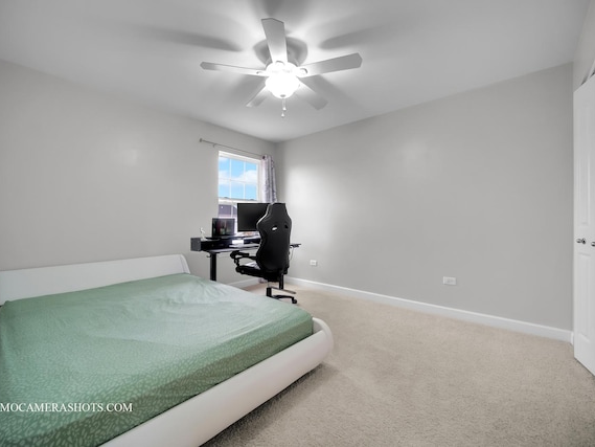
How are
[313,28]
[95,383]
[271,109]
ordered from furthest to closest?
[271,109] → [313,28] → [95,383]

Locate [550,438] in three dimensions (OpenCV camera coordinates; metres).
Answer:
(1.31, 1.11, 1.38)

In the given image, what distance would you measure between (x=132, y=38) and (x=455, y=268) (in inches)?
154

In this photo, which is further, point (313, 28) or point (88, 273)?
point (88, 273)

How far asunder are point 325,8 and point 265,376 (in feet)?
7.83

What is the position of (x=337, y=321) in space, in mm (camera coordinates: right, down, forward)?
(440, 1101, 2904)

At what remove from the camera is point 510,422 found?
149 centimetres

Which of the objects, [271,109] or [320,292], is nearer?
[271,109]

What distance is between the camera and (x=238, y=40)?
2074 mm

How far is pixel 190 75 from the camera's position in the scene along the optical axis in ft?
8.46

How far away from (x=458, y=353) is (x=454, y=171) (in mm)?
1970

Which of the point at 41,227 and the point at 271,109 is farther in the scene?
the point at 271,109

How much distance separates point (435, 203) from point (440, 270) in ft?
2.69

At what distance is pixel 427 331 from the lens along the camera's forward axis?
270cm

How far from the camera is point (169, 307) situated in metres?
2.00

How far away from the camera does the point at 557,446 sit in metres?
1.33

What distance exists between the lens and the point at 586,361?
205 centimetres

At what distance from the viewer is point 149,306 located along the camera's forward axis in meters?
2.01

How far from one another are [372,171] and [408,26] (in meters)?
1.93

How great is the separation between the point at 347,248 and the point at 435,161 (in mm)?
1664

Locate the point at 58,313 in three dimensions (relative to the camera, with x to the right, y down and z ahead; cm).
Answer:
(-177, 66, 184)

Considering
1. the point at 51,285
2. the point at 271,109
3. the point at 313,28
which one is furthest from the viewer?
the point at 271,109

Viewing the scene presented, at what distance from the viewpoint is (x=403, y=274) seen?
3473 mm
